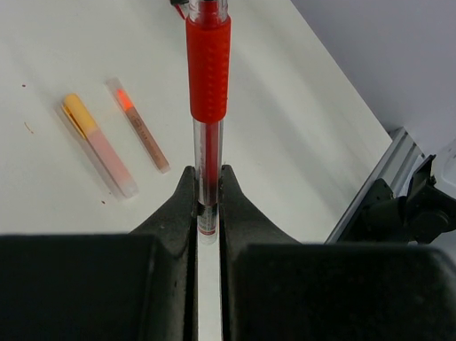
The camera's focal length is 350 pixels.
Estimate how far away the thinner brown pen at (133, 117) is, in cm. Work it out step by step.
Real size ≈ 12.1 cm
Opposite edges: (111, 80), (166, 171)
Apparent size = √((166 - 111)² + (171 - 80)²) = 106 px
Distance from the camera = focal length × real size / apparent size = 350 × 12.1 / 106 = 40.0 cm
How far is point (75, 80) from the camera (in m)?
0.368
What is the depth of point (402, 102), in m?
0.723
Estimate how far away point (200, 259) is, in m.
0.081
